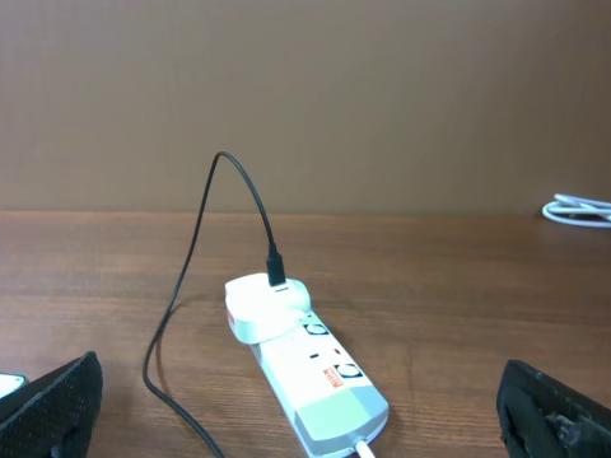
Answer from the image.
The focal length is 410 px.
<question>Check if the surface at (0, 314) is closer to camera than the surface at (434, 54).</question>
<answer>yes</answer>
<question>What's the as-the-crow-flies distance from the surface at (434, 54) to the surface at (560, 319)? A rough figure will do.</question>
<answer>0.35 m</answer>
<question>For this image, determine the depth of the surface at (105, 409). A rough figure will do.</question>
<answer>0.31 m</answer>
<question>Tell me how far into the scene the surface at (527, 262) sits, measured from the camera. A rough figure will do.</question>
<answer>0.50 m</answer>
